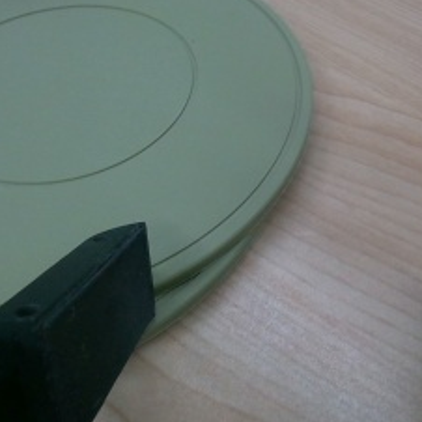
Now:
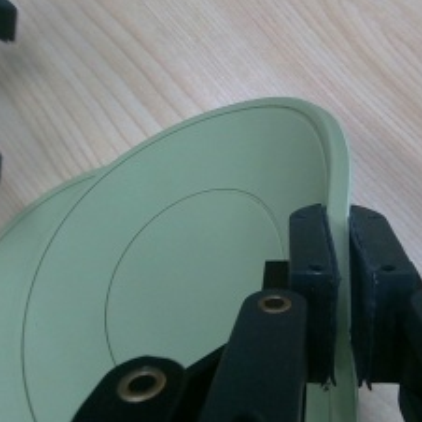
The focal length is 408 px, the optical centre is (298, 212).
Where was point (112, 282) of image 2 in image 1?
[14, 67]
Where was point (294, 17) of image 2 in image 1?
out of view
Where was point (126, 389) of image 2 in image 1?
on the gripper
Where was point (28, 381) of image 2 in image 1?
out of view
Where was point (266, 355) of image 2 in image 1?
on the gripper
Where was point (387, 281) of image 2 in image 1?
on the gripper
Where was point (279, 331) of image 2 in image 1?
on the gripper
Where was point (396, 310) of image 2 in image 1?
on the gripper
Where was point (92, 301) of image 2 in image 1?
out of view
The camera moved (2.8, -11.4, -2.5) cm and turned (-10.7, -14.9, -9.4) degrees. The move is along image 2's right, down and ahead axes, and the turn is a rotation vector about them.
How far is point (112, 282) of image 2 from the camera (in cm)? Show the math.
In image 1: (14, 67)
Lens distortion: small
Corrected for the turn = (14, 67) rotated by (10.7, 14.9, 9.4) degrees = (163, -36)
Disparity in y = -36 − 282 = -318 px
Pixels from centre = -36 − 212 = -248 px
Depth = (focal length × move down − pixels from centre × move ahead) / disparity = (408 × (-11.4) − (-248) × (-2.5)) / (-318) = (-4651.2 − 620) / (-318) = -5271.2 / (-318) = 16.6 cm
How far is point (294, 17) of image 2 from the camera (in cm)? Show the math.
In image 1: out of view, so can't triangulate
Depth ≈ 22.5 cm
